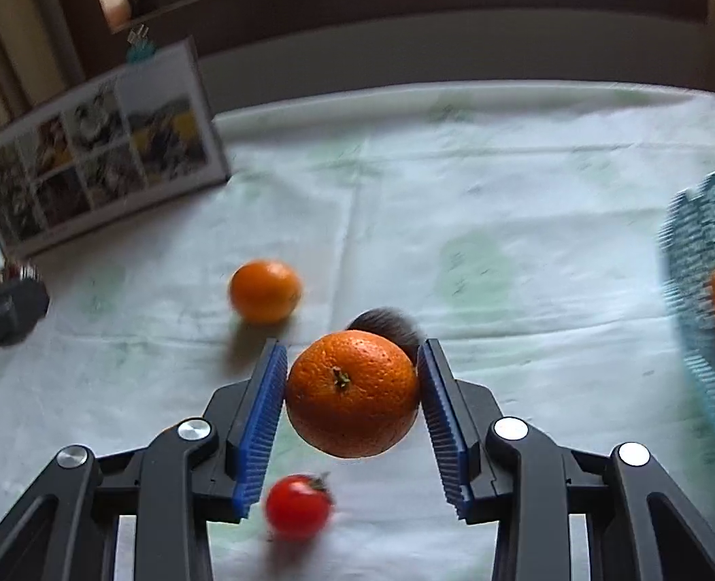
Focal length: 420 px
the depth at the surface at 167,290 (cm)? About 27.6 centimeters
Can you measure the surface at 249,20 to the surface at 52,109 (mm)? About 429 millimeters
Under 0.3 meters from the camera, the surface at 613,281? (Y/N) Y
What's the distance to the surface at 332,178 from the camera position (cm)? About 33.9 centimeters
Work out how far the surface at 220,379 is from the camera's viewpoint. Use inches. About 8.5 inches
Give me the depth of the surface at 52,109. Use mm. About 301 millimeters
